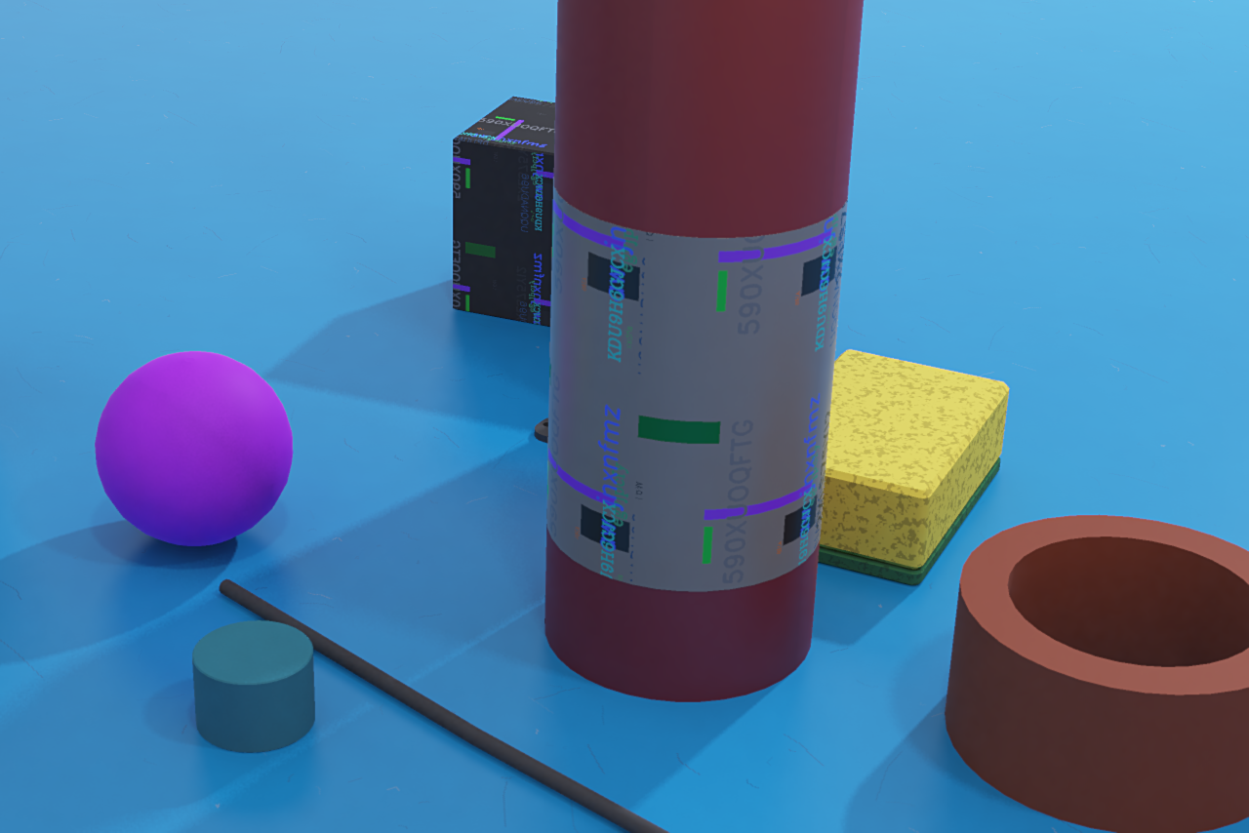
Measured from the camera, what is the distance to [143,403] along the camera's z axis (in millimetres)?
743

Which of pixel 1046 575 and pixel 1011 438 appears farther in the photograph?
pixel 1011 438

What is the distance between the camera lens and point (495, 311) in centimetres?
96.1

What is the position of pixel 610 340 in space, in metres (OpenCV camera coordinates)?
(-0.004, -0.022, 0.654)

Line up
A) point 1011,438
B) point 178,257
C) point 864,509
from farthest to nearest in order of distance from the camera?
1. point 178,257
2. point 1011,438
3. point 864,509

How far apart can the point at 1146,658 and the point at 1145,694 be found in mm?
98

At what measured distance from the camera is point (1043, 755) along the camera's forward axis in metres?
0.65

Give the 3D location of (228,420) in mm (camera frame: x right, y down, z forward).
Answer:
(-131, 1, 743)

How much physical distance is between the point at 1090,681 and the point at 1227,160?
2.024 feet

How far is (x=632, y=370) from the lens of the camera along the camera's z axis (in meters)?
0.65

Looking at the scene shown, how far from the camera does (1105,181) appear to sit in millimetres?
1143

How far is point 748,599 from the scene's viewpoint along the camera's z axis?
0.69 m

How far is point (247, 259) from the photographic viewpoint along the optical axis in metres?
1.01

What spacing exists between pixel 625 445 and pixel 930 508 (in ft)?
0.46

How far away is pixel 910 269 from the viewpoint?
1.03 m

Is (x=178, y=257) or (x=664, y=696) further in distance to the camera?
(x=178, y=257)

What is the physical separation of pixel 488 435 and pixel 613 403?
205 mm
